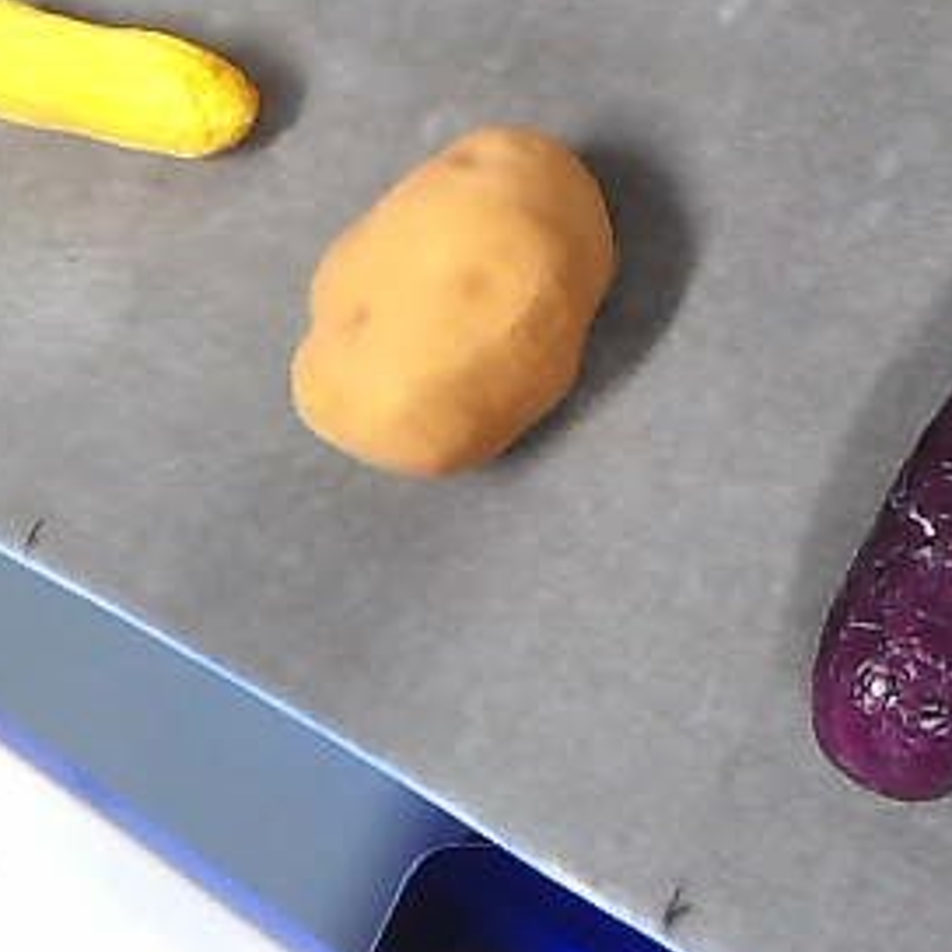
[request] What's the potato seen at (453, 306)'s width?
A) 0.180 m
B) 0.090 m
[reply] B
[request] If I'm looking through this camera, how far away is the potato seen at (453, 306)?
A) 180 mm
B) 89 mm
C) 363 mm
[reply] C
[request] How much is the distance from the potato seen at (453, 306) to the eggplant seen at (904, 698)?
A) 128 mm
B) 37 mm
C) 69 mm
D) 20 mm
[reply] A
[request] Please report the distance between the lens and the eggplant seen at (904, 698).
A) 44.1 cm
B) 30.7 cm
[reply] B
